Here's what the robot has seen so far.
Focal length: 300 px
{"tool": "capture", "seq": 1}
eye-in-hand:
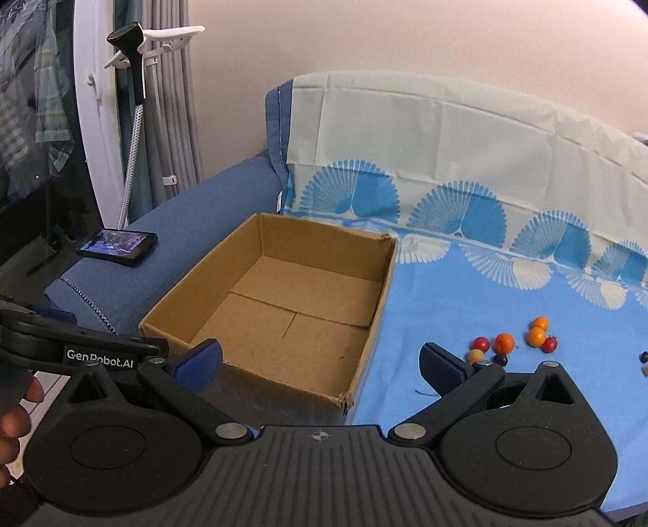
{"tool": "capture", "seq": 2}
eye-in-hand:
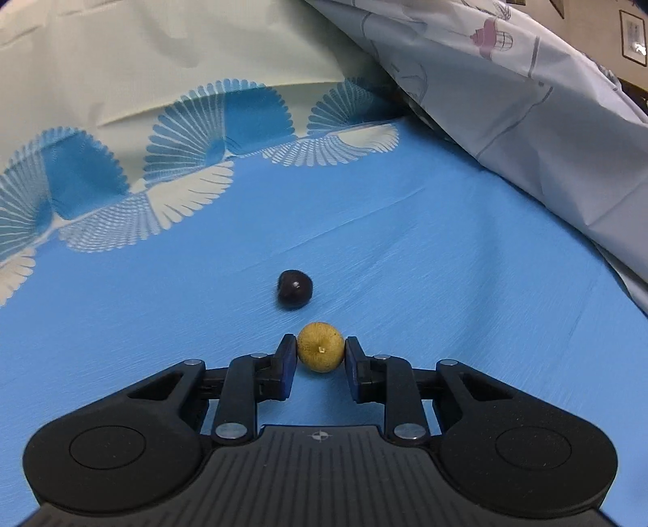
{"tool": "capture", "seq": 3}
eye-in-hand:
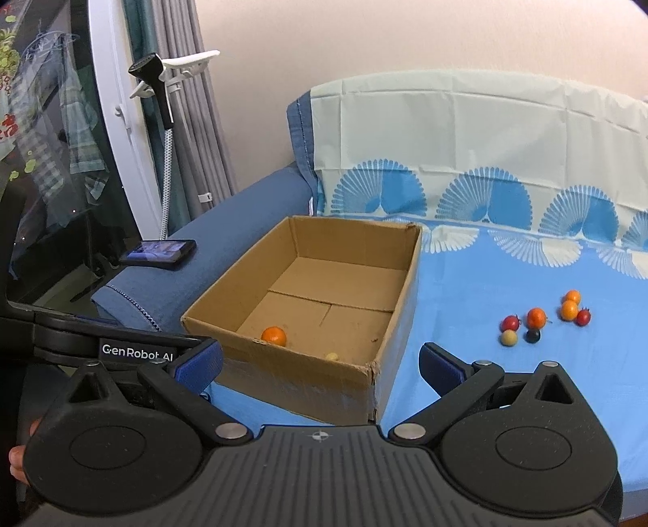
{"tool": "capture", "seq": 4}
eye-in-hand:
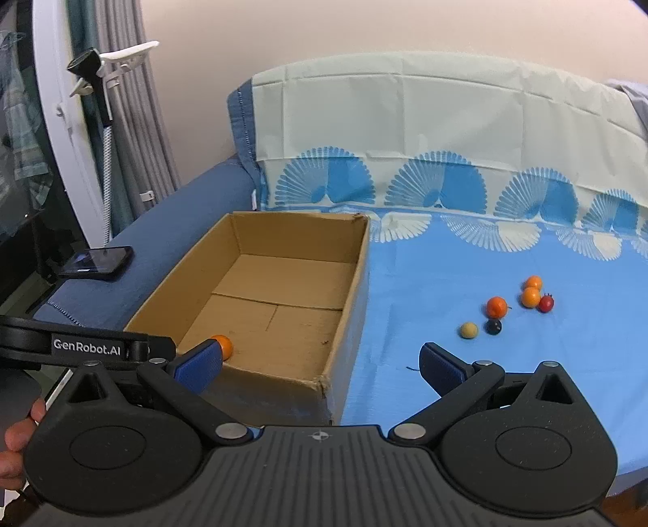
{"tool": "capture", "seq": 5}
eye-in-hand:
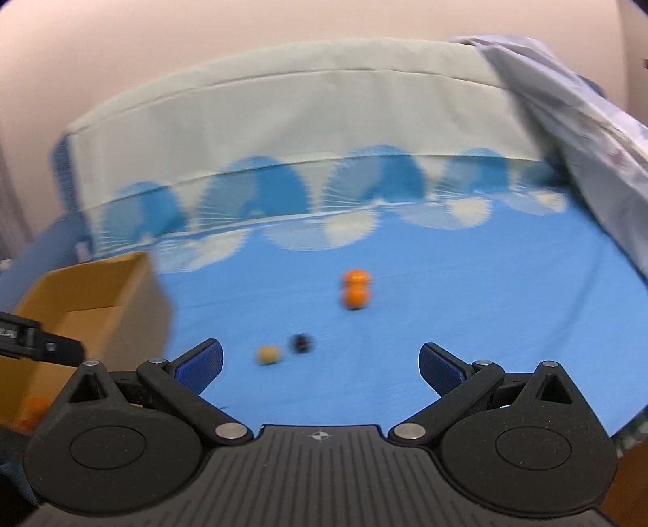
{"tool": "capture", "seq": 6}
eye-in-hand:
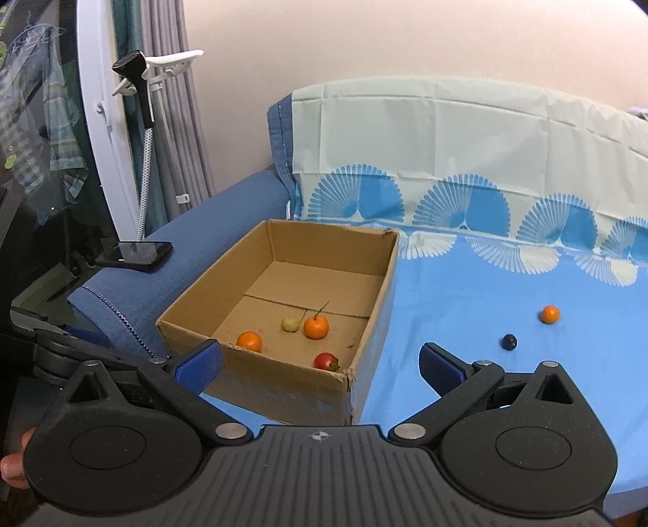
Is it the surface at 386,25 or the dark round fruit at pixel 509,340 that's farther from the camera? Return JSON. {"value": "surface at 386,25"}
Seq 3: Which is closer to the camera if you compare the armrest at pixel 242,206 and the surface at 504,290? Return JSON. {"value": "surface at 504,290"}
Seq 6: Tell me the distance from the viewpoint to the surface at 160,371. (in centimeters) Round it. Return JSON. {"value_cm": 8}
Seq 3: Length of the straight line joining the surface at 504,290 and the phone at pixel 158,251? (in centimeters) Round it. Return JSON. {"value_cm": 66}
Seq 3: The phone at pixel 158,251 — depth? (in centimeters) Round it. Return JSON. {"value_cm": 49}
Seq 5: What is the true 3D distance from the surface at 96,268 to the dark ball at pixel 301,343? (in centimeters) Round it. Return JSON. {"value_cm": 39}
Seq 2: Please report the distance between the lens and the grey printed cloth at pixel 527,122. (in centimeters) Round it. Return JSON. {"value_cm": 27}
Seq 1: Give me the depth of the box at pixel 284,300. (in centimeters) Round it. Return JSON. {"value_cm": 54}
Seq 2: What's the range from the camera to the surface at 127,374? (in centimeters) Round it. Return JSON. {"value_cm": 15}
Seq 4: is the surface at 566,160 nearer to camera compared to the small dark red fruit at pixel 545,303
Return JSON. {"value": false}
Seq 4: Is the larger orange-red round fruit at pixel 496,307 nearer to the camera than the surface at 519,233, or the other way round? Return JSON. {"value": "larger orange-red round fruit at pixel 496,307"}
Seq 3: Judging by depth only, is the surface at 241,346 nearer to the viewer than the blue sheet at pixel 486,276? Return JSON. {"value": true}
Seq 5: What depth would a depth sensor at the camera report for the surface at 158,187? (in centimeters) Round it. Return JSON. {"value_cm": 63}
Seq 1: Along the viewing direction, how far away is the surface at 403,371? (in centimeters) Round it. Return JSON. {"value_cm": 44}
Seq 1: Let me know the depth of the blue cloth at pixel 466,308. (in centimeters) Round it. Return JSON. {"value_cm": 55}
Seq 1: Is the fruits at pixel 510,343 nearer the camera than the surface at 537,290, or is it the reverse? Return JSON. {"value": "fruits at pixel 510,343"}
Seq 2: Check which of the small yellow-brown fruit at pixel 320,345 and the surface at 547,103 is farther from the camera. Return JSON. {"value": "surface at 547,103"}
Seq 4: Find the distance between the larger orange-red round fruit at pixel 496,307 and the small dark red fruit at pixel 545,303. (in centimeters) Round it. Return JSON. {"value_cm": 11}
